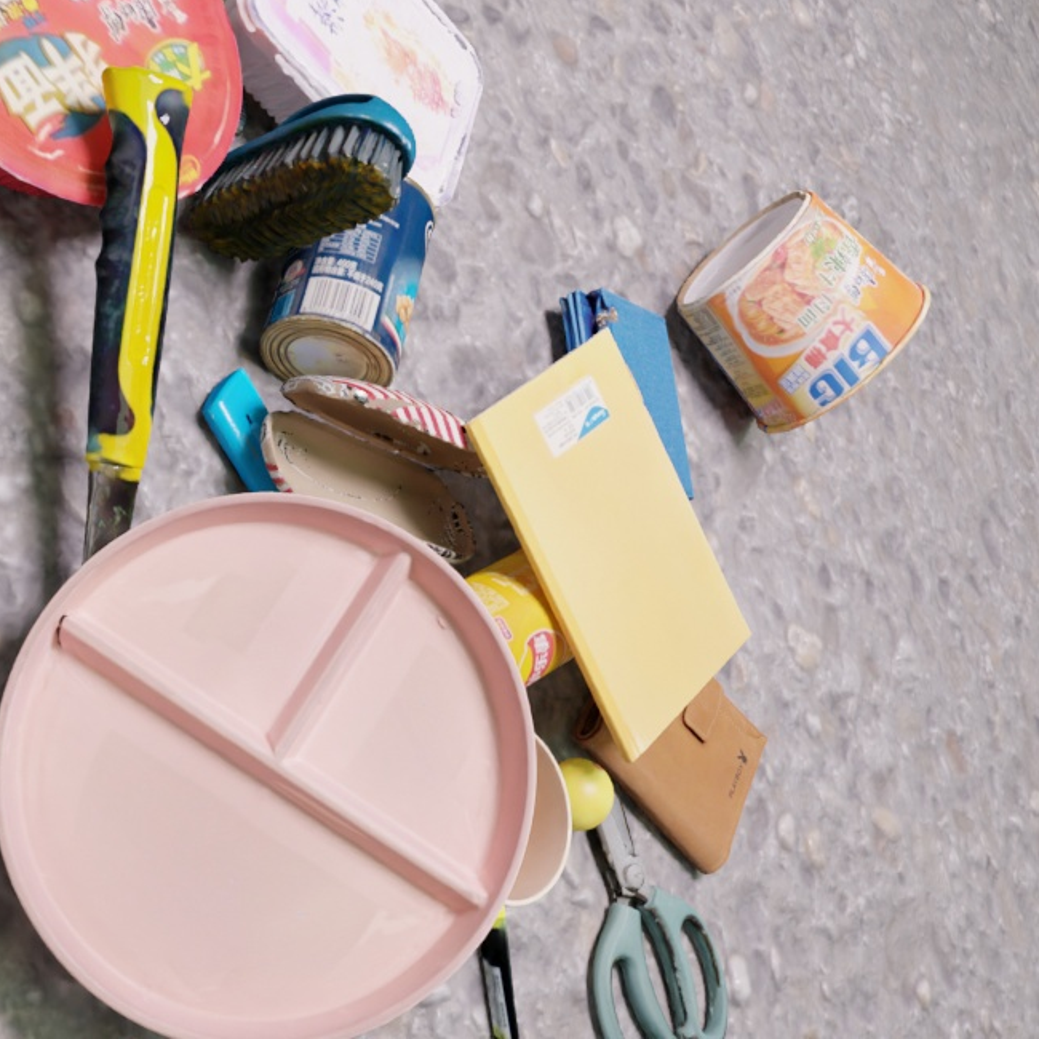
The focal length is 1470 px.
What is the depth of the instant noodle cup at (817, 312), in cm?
102.9
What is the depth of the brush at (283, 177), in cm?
75.0
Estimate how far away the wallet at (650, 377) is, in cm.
95.8
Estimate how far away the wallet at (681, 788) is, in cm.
90.3
